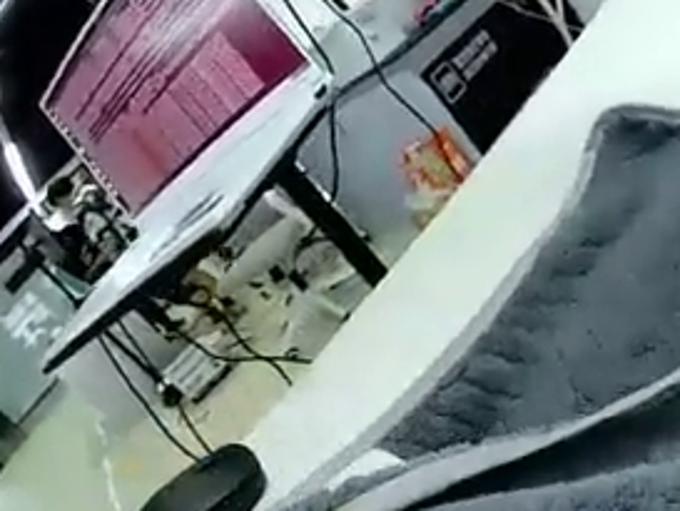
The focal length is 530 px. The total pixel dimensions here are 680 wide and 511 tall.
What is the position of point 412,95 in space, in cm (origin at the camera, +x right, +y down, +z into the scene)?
(28.9, -61.7, 196.0)

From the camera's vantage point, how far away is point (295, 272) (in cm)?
238.8

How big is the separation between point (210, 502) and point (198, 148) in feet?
1.349

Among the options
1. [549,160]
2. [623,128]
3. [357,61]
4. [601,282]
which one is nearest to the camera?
[601,282]

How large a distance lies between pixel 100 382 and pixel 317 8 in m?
3.352

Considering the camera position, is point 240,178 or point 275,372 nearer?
point 240,178

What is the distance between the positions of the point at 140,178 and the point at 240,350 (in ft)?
7.255

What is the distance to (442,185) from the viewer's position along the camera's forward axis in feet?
6.725

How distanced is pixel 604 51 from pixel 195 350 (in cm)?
252.3

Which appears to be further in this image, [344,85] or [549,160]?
[344,85]

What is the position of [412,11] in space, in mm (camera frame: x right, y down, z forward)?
(349, -1087, 2149)

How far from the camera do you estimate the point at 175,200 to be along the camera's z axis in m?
0.541

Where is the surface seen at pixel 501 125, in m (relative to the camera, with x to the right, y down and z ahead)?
(0.677, -0.547, 2.074)

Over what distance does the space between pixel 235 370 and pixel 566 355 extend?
8.419 feet

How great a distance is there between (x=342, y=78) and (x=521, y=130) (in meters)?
1.800

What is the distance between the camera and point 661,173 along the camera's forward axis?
21.8 cm

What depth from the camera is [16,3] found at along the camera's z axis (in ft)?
1.455

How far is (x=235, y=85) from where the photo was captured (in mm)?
509

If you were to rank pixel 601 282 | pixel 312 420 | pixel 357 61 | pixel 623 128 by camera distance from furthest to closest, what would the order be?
pixel 357 61 > pixel 312 420 > pixel 623 128 > pixel 601 282

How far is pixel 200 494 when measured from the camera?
25.3 centimetres

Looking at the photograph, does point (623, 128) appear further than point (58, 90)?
No

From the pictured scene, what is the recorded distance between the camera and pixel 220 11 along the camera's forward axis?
0.471m

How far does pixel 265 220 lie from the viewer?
7.470ft
